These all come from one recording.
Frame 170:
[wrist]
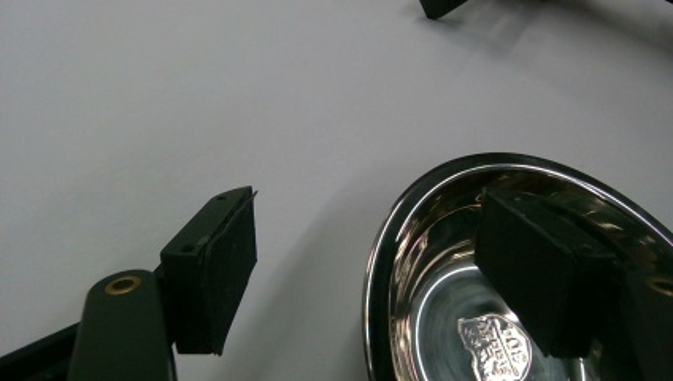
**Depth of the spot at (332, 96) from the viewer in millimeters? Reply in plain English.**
Roughly 206 millimeters from the viewpoint.

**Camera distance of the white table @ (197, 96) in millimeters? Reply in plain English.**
About 187 millimeters from the camera.

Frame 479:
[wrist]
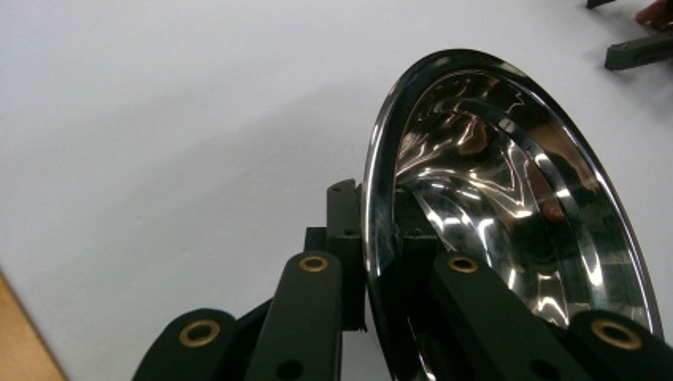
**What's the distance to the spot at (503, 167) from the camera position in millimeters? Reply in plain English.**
Roughly 169 millimeters from the viewpoint.

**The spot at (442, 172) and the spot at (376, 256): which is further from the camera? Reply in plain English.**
The spot at (442, 172) is farther.

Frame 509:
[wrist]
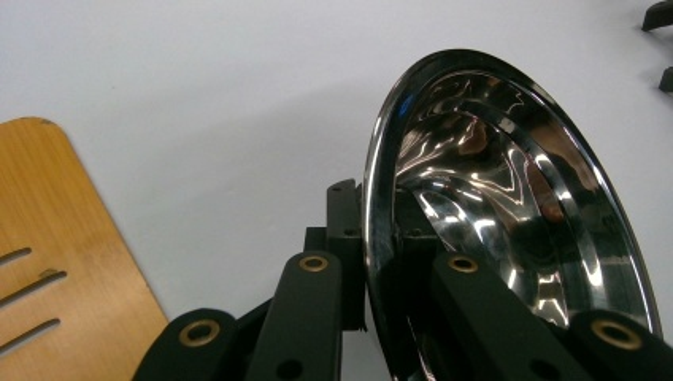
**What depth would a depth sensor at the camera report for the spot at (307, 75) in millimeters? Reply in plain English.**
206 millimeters.

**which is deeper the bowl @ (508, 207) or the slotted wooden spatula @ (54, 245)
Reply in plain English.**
Probably the bowl.

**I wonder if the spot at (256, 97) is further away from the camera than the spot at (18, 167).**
yes

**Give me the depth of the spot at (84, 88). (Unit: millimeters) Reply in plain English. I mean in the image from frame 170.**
176 millimeters, roughly.

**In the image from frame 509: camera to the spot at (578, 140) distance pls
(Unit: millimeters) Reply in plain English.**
The spot at (578, 140) sits about 159 millimeters away.

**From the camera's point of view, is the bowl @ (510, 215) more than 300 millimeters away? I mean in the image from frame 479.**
no

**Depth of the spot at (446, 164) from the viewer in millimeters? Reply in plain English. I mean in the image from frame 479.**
Approximately 169 millimeters.

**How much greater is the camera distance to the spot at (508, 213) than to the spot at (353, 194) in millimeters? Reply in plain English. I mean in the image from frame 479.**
Around 66 millimeters, I think.

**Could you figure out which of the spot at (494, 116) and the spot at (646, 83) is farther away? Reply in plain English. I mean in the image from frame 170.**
The spot at (646, 83) is deeper.

